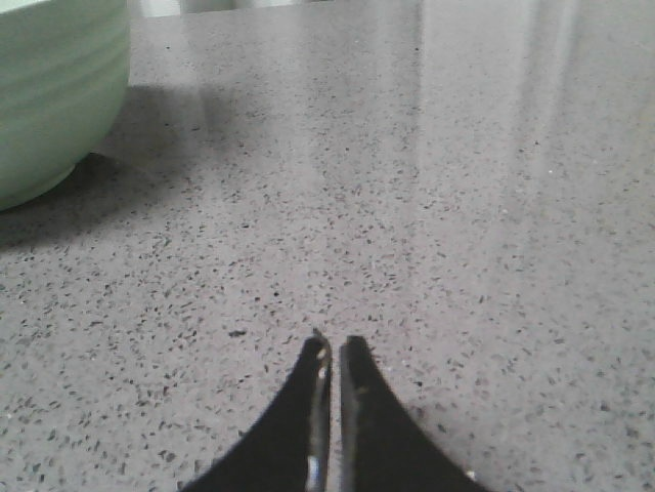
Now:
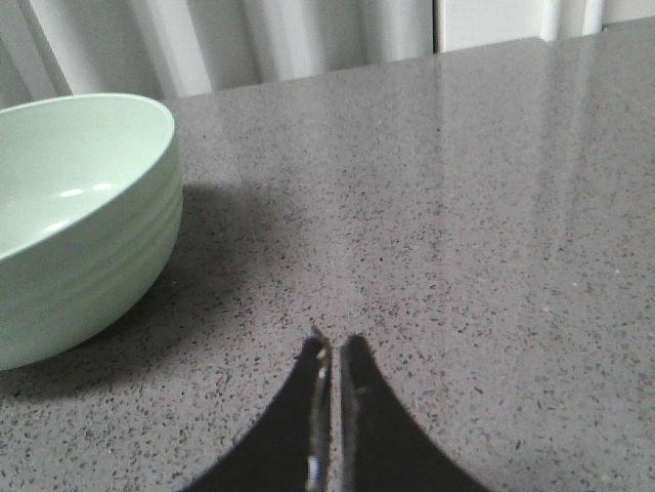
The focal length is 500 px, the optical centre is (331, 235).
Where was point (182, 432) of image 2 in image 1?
[108, 286]
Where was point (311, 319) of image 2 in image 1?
[266, 195]
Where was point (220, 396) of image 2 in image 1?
[156, 256]
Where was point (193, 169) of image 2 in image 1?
[153, 73]
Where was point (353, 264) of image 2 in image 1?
[316, 153]
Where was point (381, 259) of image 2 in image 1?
[347, 149]
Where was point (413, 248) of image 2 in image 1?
[383, 141]
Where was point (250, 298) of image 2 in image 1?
[200, 177]
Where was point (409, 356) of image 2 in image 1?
[370, 227]
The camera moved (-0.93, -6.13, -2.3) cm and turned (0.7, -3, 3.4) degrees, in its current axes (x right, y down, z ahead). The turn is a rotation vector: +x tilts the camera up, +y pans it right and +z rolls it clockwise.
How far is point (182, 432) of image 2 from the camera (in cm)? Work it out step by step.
Same point in image 1: (108, 286)
Lens distortion: small
With the camera's turn undone = (108, 286) rotated by (-0.7, 3, -3.4) degrees = (142, 303)
Shift in y = 303 − 432 = -129 px
Pixels from centre = 303 − 235 = 68 px
Depth = (focal length × move down − pixels from centre × move ahead) ÷ shift = (500 × (-6.13) − 68 × (-2.3)) ÷ (-129) = (-3065 − (-156.4)) ÷ (-129) = -2908.6 ÷ (-129) = 22.5 cm
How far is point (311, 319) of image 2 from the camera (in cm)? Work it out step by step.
Same point in image 1: (266, 195)
Lens distortion: small
With the camera's turn undone = (266, 195) rotated by (-0.7, 3, -3.4) degrees = (290, 204)
Shift in y = 204 − 319 = -115 px
Pixels from centre = 204 − 235 = -31 px
Depth = (focal length × move down − pixels from centre × move ahead) ÷ shift = (500 × (-6.13) − (-31) × (-2.3)) ÷ (-115) = (-3065 − 71.3) ÷ (-115) = -3136.3 ÷ (-115) = 27.3 cm
